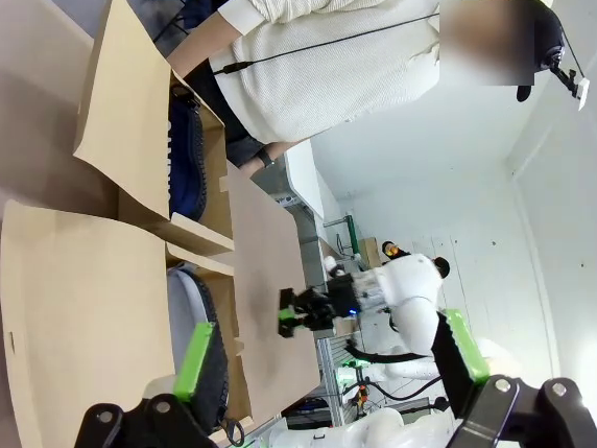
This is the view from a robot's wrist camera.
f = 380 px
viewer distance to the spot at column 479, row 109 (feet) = 9.9
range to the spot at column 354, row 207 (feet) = 13.2
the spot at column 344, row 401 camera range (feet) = 7.0
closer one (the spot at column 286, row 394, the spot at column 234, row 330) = spot at column 234, row 330
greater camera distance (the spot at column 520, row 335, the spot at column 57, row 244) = spot at column 520, row 335
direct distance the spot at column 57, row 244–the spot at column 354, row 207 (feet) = 12.5
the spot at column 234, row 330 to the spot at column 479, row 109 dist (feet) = 10.6
